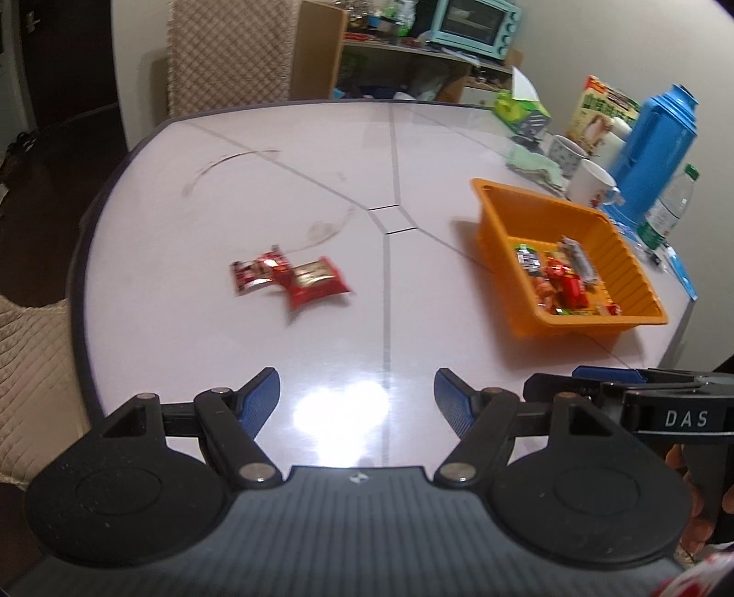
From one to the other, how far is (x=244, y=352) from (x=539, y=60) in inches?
63.06

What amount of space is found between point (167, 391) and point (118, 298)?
0.115 m

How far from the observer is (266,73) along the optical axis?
985 millimetres

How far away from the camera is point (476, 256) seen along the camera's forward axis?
40.5 centimetres

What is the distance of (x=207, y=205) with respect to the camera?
375mm

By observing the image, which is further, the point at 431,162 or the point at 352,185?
the point at 431,162

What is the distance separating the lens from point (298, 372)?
0.274 m

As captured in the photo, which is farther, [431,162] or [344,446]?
[431,162]

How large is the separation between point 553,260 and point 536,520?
44.7 centimetres

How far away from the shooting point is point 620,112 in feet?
1.868

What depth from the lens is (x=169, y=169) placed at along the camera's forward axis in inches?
16.02

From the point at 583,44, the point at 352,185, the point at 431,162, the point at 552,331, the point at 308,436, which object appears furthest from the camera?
the point at 583,44

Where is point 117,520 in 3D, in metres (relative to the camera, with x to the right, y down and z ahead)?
(-0.041, 0.039, 0.037)

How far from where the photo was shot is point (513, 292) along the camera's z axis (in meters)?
0.328

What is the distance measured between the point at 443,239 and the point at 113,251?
391mm

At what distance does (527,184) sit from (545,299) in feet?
1.052

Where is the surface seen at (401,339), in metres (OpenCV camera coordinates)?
(0.040, 0.045, 0.312)

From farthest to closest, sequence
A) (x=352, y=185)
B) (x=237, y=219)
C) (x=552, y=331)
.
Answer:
(x=352, y=185)
(x=237, y=219)
(x=552, y=331)

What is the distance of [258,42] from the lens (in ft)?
2.915

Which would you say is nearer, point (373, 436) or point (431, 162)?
point (373, 436)

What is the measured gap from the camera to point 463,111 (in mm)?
746

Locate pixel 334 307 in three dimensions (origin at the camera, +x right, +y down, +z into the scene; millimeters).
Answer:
(-22, 16, 321)
